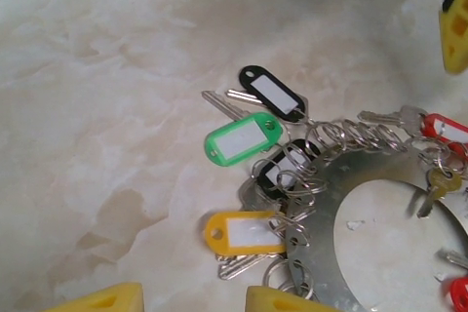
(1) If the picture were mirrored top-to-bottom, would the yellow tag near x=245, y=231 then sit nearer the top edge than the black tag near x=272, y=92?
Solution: yes
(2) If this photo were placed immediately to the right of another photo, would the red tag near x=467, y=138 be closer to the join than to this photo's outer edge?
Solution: no
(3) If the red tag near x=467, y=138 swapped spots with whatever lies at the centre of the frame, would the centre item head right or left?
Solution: right
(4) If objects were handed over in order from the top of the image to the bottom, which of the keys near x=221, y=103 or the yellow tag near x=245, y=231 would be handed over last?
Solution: the yellow tag
